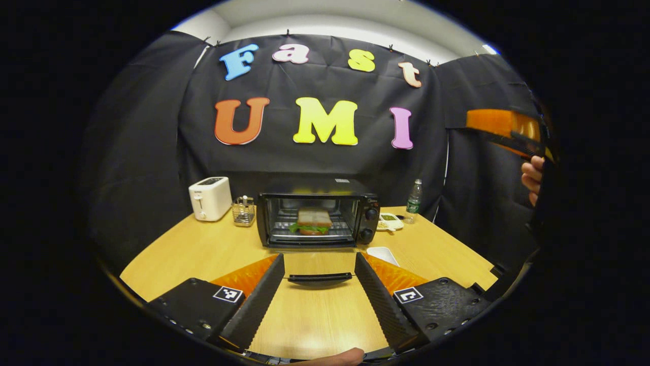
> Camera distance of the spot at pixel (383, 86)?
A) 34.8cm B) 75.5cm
B
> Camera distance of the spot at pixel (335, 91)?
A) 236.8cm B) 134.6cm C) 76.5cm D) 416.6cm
C
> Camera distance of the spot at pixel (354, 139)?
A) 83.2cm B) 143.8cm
A
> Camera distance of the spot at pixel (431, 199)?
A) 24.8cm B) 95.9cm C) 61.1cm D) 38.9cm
B
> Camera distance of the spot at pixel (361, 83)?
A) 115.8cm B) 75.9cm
B
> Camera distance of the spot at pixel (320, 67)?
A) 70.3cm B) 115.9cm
A
